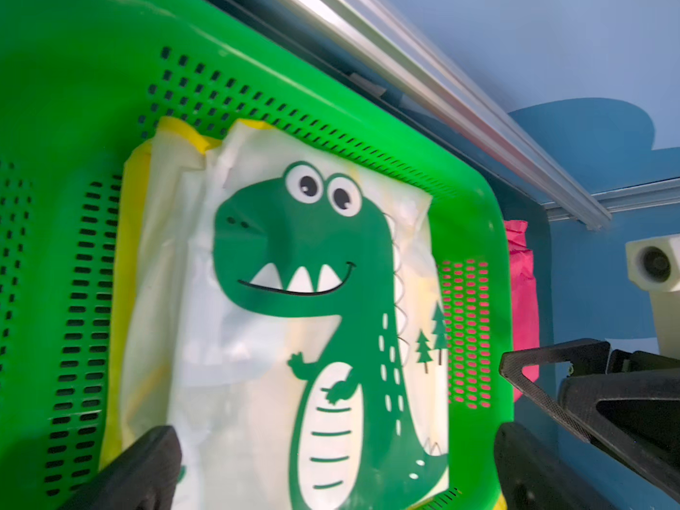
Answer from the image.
Q: The raincoat located at 283,305: still ahead of the fingertips after they advance 20 cm in the direction they face?
A: No
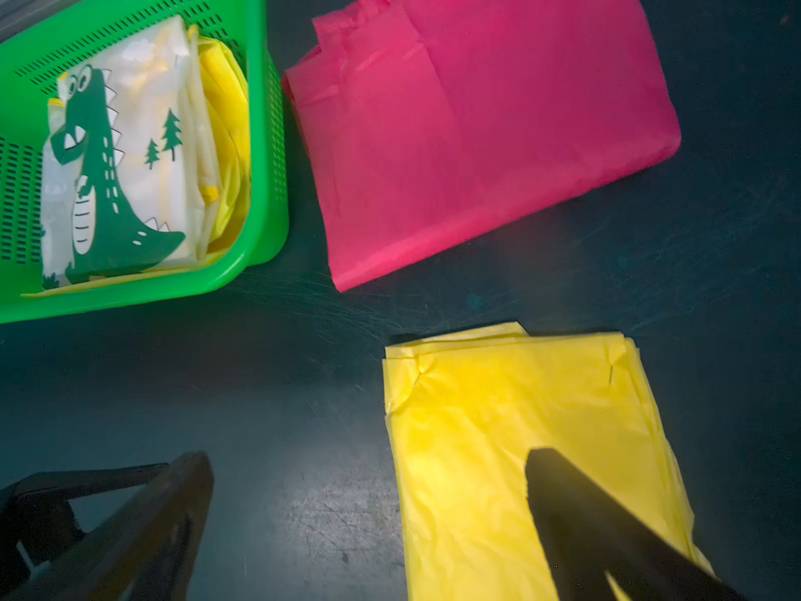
Q: The inner yellow raincoat located at 227,156: still ahead of the fingertips after they advance 20 cm in the direction they face?
A: Yes
